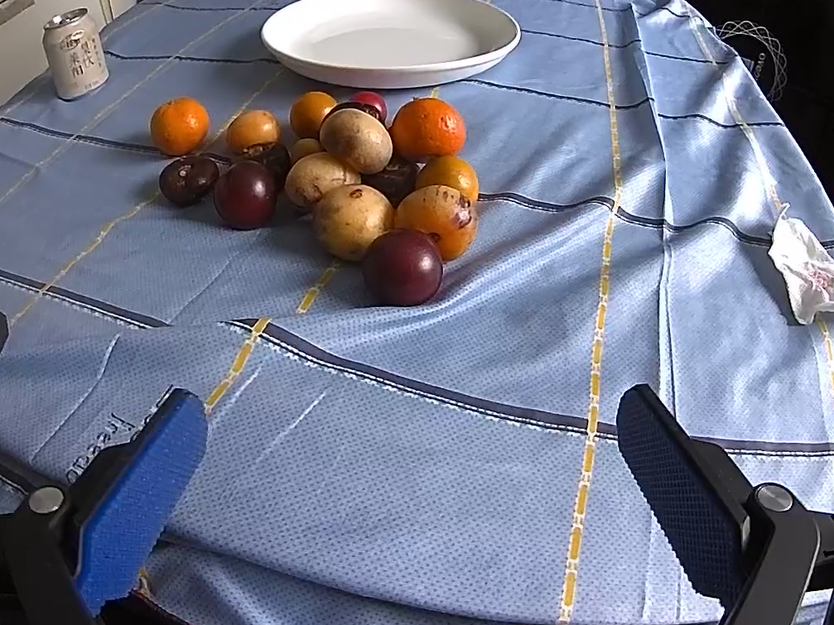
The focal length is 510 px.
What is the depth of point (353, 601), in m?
0.153
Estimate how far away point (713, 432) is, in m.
0.204
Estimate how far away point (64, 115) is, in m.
0.424
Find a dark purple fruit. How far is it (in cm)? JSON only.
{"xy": [400, 268], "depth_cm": 24.4}
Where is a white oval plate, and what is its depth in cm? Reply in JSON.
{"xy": [368, 36], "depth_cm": 51.4}
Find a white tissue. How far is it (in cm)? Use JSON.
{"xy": [818, 283], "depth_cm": 25.3}
